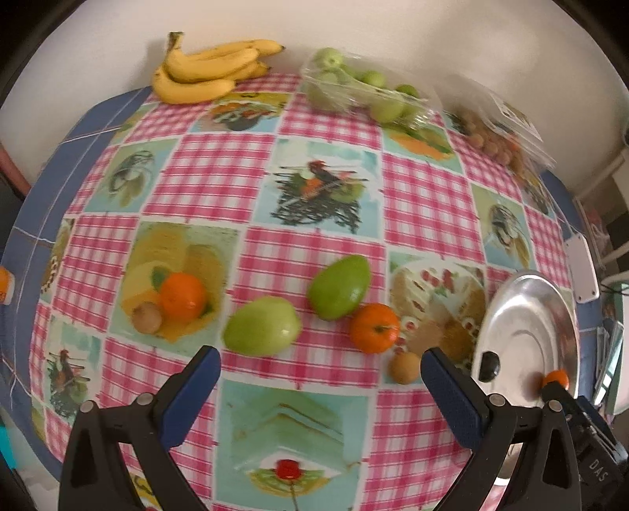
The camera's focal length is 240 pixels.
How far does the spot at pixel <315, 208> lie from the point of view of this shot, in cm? The depth is 21.6 cm.
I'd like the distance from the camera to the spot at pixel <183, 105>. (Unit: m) Maybe 0.264 m.
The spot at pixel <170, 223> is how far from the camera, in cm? Roughly 19.6 cm.
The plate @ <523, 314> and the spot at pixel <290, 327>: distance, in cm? 25.9 cm or so.
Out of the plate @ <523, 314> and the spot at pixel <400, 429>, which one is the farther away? That would be the plate @ <523, 314>.
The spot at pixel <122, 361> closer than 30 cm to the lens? Yes.
